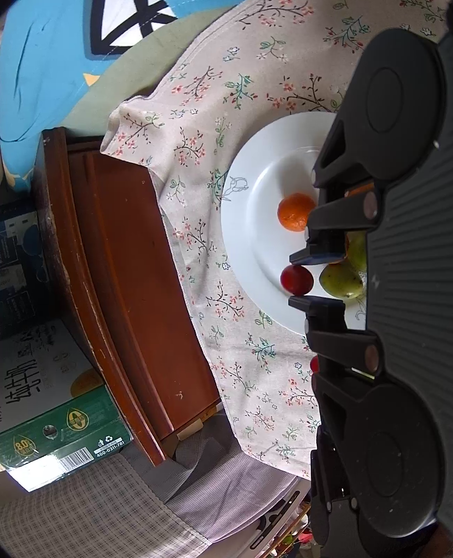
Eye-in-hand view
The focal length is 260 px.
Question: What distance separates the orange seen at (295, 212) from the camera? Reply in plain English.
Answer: Roughly 0.198 m from the viewpoint.

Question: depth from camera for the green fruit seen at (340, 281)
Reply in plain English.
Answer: It's 0.192 m away.

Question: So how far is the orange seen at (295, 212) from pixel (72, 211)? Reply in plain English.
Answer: Roughly 0.232 m in a straight line.

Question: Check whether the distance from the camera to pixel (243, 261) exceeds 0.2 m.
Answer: Yes.

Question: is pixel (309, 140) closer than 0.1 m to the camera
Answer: No.

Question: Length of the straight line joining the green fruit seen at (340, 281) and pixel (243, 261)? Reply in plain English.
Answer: roughly 0.113 m

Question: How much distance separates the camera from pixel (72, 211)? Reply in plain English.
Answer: It's roughly 0.239 m from the lens.

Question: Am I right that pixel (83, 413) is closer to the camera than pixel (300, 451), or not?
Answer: Yes.

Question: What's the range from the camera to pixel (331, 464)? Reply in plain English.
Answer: Pixel (331, 464) sits about 0.148 m away.

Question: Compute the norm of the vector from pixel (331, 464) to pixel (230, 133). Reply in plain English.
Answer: Best guess: 0.310 m.

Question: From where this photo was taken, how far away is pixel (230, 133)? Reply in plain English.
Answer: Close to 0.236 m.

